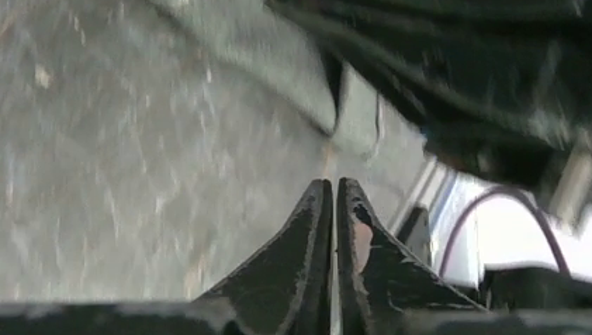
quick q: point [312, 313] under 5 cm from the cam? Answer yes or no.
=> No.
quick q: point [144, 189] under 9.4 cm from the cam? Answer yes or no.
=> No.
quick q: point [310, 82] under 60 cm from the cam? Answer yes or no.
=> Yes.
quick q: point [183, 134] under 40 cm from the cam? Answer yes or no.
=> Yes.
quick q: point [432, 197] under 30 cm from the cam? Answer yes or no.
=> No.
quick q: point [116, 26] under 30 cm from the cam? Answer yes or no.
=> Yes.
